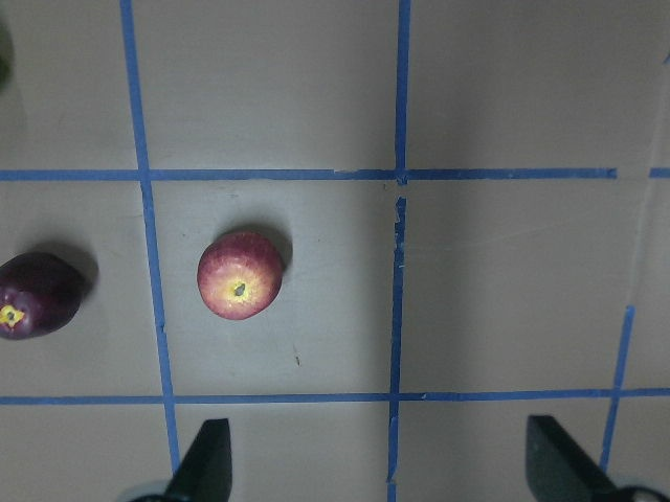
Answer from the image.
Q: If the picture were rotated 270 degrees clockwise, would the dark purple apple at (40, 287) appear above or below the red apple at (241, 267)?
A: below
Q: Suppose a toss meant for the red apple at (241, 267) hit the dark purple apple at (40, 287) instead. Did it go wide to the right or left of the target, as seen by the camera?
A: left
